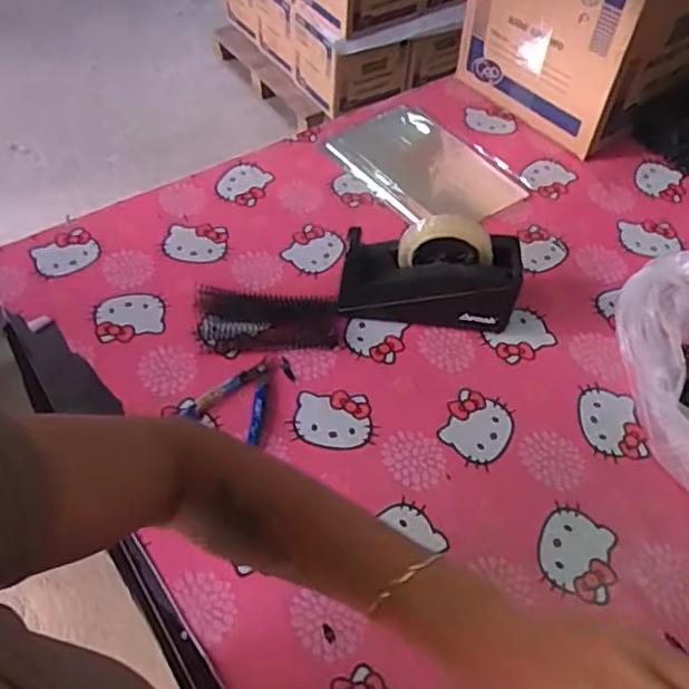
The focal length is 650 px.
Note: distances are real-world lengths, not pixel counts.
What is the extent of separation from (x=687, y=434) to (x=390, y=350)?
1.078 feet

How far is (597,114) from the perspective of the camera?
3.189 feet

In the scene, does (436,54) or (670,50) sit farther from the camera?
(436,54)

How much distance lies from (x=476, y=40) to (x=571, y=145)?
0.252 meters

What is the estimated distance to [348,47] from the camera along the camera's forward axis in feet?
7.344

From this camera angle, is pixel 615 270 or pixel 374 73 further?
pixel 374 73

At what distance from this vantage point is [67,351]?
752 mm

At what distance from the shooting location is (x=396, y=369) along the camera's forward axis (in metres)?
0.761

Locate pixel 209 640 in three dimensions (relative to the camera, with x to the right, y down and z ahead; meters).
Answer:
(-0.119, 0.260, 0.574)

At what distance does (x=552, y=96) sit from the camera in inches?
39.91

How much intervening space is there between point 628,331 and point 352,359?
323mm

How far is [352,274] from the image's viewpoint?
2.512 ft

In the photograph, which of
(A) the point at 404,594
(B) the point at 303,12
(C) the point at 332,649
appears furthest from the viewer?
(B) the point at 303,12

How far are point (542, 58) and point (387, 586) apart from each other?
0.920 metres

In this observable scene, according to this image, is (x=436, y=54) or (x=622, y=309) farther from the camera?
(x=436, y=54)

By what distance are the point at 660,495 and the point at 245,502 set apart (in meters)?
0.478

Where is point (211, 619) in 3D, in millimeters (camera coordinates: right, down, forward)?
(-119, 245, 582)

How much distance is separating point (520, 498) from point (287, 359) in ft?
0.972

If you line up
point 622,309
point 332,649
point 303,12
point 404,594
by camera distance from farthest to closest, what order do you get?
1. point 303,12
2. point 622,309
3. point 332,649
4. point 404,594

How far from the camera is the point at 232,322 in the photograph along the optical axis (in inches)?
30.57

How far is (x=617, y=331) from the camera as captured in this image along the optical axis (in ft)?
2.595

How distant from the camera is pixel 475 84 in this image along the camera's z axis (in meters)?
1.095

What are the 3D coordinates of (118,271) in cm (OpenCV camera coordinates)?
(-28.8, -9.3, 83.3)
